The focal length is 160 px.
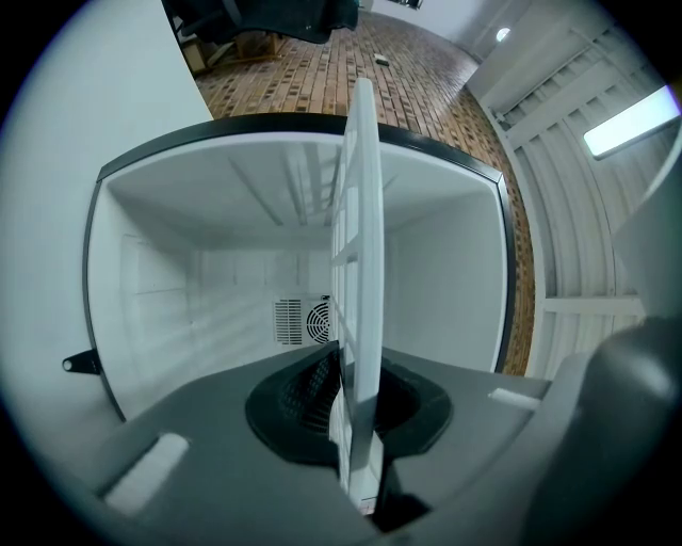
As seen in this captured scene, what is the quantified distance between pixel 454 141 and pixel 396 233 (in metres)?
0.922

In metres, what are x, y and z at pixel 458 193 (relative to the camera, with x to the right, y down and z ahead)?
(0.127, -0.083, 0.143)

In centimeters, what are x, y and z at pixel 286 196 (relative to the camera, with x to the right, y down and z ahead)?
(-5.8, -7.5, 15.4)

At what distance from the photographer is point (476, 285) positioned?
0.461 ft

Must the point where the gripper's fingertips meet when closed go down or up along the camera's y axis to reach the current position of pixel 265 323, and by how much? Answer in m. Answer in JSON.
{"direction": "down", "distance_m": 0.044}

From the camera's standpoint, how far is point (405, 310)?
259 mm

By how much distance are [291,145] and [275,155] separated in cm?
3.0

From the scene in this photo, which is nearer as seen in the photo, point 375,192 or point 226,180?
point 375,192

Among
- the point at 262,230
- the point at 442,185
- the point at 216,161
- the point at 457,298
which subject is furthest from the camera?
the point at 262,230

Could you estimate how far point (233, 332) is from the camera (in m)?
0.253

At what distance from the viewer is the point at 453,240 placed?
0.166 metres

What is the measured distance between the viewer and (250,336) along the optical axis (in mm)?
257

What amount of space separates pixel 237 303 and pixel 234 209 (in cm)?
17.3

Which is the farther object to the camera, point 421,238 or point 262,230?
point 262,230

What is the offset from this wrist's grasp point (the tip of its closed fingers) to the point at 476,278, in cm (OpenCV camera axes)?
(13.4, -4.3, 3.1)

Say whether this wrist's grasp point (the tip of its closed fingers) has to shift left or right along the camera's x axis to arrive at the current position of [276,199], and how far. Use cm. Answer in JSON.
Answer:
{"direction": "left", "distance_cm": 7.9}

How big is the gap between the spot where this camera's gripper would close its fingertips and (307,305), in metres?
0.178

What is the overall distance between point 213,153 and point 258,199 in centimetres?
6.5

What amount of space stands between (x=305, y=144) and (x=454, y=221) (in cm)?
17.4

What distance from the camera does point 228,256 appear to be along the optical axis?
0.839ft

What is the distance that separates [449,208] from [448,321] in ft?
0.457

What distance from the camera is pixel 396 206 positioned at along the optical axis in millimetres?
176

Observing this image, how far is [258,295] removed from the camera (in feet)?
0.863

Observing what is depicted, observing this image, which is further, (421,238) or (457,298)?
(421,238)

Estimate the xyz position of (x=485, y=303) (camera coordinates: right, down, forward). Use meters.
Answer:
(0.145, 0.035, 0.130)

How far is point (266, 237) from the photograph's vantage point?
266mm

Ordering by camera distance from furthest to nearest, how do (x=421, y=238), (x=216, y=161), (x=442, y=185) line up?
(x=421, y=238)
(x=442, y=185)
(x=216, y=161)
